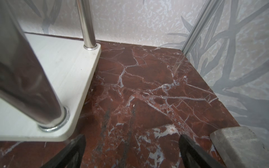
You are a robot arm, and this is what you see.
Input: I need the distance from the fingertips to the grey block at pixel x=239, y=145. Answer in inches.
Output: The grey block at pixel x=239, y=145 is 7.5 inches away.
